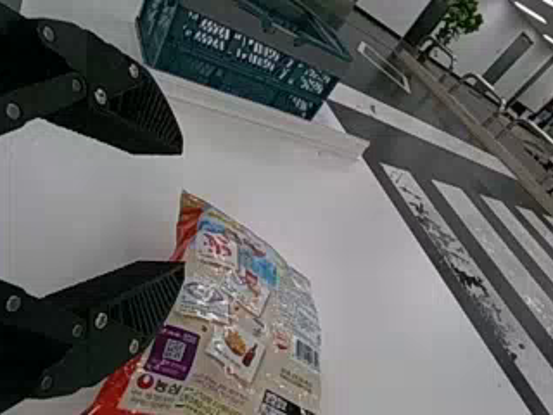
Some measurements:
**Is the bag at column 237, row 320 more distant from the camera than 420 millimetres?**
no

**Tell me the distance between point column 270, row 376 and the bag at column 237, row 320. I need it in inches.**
1.8 inches

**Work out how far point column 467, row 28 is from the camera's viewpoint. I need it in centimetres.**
770.5 centimetres

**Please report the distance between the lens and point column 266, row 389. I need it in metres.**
0.261 metres

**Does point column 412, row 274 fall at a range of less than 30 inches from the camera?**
yes

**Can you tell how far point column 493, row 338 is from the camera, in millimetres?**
2045 millimetres

